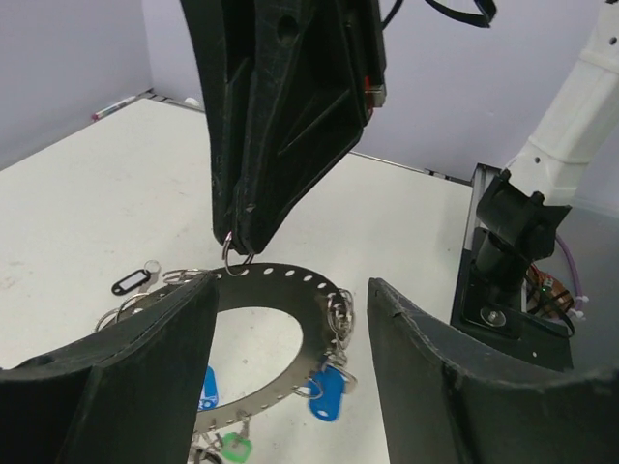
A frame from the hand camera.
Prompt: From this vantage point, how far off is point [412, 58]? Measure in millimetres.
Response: 731 millimetres

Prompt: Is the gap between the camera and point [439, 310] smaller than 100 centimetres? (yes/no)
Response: Yes

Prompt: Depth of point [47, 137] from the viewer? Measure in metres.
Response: 0.763 metres

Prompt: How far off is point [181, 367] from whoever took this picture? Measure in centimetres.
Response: 10.5 centimetres

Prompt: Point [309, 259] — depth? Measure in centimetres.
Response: 56.3 centimetres

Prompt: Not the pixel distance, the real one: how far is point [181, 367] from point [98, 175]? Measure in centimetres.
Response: 64.9 centimetres

